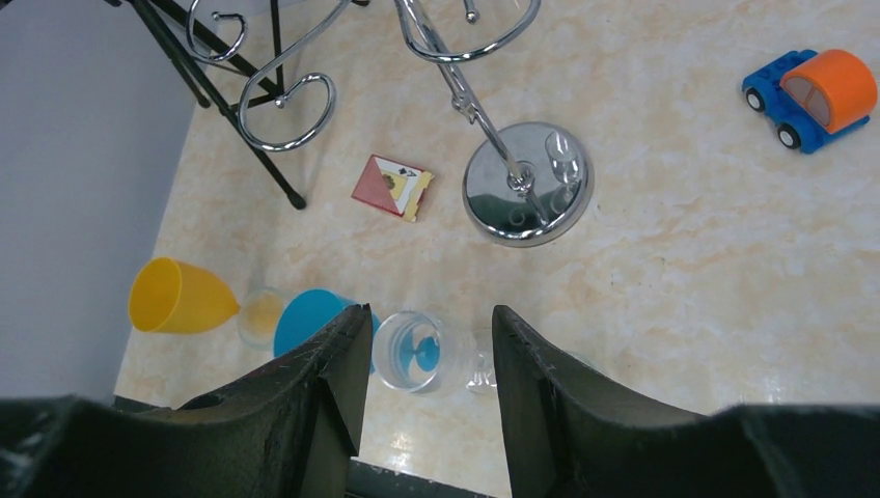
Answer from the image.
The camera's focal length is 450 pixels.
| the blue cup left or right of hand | left |
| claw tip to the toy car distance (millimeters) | 407 |
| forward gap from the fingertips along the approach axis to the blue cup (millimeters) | 139 |
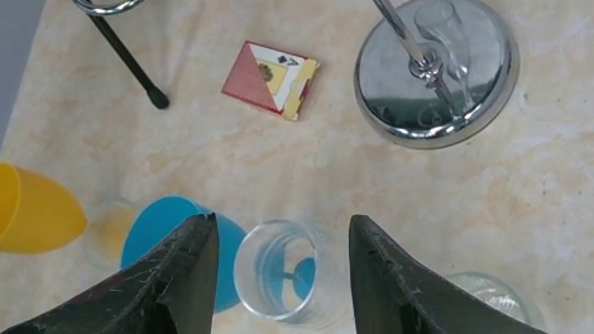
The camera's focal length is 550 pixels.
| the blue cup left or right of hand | left |
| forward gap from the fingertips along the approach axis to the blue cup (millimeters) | 142 |
